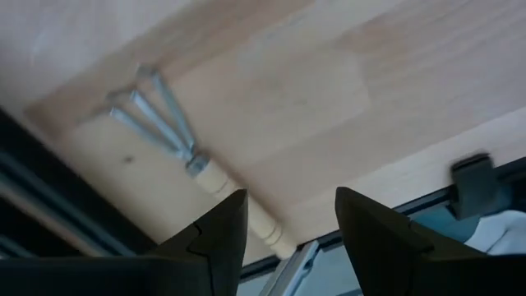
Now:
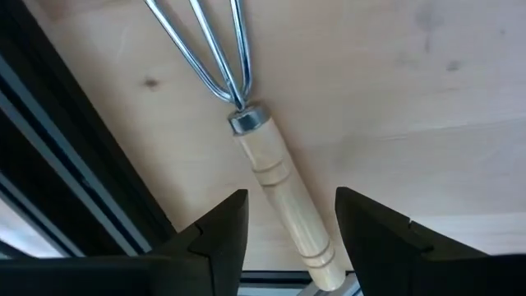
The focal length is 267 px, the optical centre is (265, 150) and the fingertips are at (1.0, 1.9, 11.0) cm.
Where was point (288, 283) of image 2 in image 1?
[267, 268]
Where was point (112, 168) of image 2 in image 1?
[115, 224]
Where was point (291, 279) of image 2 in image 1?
[267, 265]
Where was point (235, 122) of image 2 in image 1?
[191, 167]
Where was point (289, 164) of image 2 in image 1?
[233, 183]
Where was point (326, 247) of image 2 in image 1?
[274, 227]
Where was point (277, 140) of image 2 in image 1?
[220, 170]
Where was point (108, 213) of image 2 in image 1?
[117, 255]
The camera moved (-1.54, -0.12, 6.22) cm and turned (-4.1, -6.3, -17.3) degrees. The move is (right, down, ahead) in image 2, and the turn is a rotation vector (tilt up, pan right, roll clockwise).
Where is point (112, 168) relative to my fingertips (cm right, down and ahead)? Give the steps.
Match in image 1: (115, 224)
Lens distortion: small
Corrected for the turn = (115, 224) rotated by (4.1, 6.3, 17.3) degrees = (141, 160)
Parallax in x = 141 - 112 = 29 px
Pixels from centre = 141 - 265 = -124 px
Depth = (focal length * move right - pixels from centre * move ahead) / parallax = (267 * (-1.54) - (-124) * 6.22) / 29 = (-411.18 - (-771.28)) / 29 = 360.1 / 29 = 12.4 cm
Right of the camera = (x - centre x) * depth / focal length = (112 - 265) * 12.4 / 267 = -7.1 cm
Down from the camera = (y - centre y) * depth / focal length = (168 - 150) * 12.4 / 267 = 0.8 cm
Offset = (right, down, depth) - fingertips = (-7.1, 0.8, 12.4) - (1.0, 1.9, 11.0) = (-8.1, -1.1, 1.4) cm
Between the fingers? no
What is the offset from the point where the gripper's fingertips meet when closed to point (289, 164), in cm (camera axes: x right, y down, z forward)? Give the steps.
Match in image 1: (233, 183)
Lens distortion: small
Corrected for the turn = (233, 183) rotated by (4.1, 6.3, 17.3) degrees = (257, 157)
Parallax in x = 257 - 289 = -32 px
Pixels from centre = 257 - 265 = -8 px
Depth = (focal length * move right - pixels from centre * move ahead) / parallax = (267 * (-1.54) - (-8) * 6.22) / (-32) = (-411.18 - (-49.76)) / (-32) = -361.42 / (-32) = 11.3 cm
Right of the camera = (x - centre x) * depth / focal length = (289 - 265) * 11.3 / 267 = 1.0 cm
Down from the camera = (y - centre y) * depth / focal length = (164 - 150) * 11.3 / 267 = 0.6 cm
Offset = (right, down, depth) - fingertips = (1.0, 0.6, 11.3) - (1.0, 1.9, 11.0) = (0.0, -1.3, 0.3) cm
Between the fingers? maybe
